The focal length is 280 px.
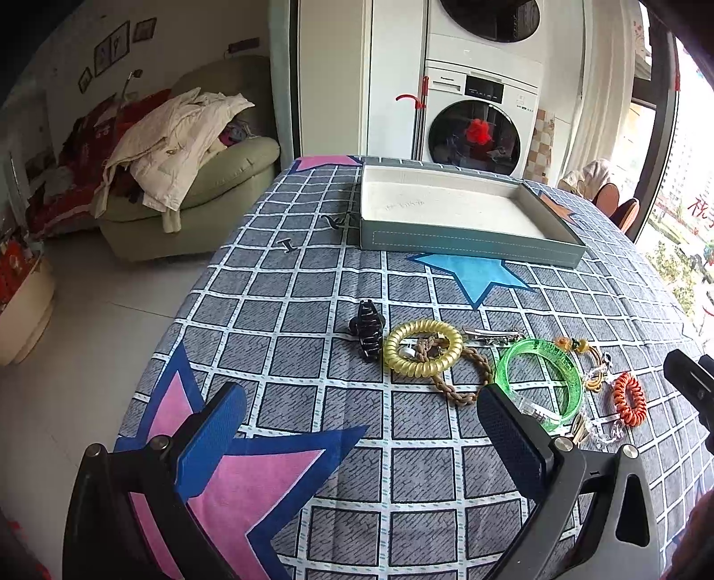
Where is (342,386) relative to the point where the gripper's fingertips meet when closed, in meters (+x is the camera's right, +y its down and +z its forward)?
(-0.012, 0.018, 0.045)

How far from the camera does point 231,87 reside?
93.2 cm

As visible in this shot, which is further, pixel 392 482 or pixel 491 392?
pixel 392 482

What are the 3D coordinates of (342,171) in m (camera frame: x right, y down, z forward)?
(-0.032, -0.247, 0.469)

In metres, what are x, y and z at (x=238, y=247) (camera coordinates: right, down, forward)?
(-0.139, -0.066, 0.289)

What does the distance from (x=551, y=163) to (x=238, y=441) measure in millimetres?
1801

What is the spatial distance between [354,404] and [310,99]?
1.162m

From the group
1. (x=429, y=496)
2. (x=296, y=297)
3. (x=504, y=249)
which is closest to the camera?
(x=429, y=496)

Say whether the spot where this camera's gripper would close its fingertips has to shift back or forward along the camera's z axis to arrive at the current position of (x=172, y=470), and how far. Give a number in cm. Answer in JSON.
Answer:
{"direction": "back", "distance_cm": 7.8}

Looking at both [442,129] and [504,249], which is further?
[442,129]

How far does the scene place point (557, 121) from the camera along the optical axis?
0.991 meters

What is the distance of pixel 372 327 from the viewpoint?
0.187 metres

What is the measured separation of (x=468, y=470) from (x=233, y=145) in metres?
1.212

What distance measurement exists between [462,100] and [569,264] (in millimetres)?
1188

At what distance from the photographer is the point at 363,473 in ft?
0.443

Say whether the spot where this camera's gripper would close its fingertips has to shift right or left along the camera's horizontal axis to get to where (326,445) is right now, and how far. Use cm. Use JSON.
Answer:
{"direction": "left", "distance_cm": 1.9}

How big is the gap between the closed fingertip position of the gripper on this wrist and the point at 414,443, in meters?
0.059

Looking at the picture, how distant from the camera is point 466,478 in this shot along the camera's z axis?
0.129 m

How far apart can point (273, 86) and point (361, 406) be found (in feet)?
4.112

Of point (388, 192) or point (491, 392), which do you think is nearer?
point (491, 392)

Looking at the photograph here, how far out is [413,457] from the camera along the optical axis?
0.463 feet

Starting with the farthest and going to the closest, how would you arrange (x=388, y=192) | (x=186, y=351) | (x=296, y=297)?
(x=388, y=192) > (x=296, y=297) > (x=186, y=351)

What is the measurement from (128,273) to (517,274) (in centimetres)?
168.4

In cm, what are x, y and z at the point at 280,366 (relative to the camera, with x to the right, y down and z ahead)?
(-5.6, 4.4, 18.7)

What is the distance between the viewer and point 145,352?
0.812 m

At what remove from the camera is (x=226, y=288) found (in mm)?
243

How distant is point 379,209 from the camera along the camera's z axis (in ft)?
1.127
